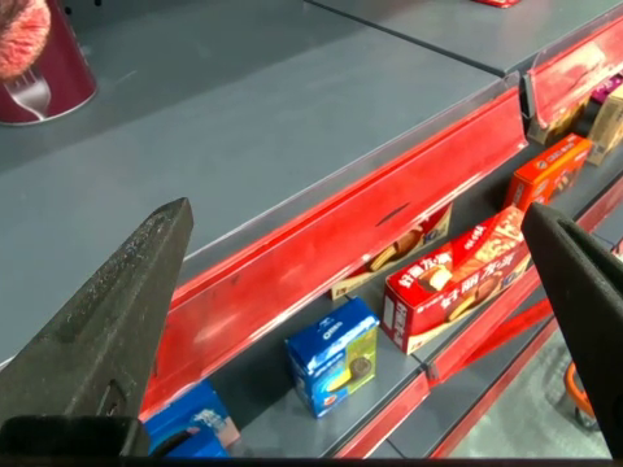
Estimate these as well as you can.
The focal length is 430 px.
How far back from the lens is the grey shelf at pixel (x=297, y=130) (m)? About 0.239 m
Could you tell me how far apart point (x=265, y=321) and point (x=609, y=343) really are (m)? About 0.136 m
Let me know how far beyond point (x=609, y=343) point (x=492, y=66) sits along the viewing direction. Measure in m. About 0.189 m
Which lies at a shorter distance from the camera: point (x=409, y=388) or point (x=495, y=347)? Point (x=409, y=388)
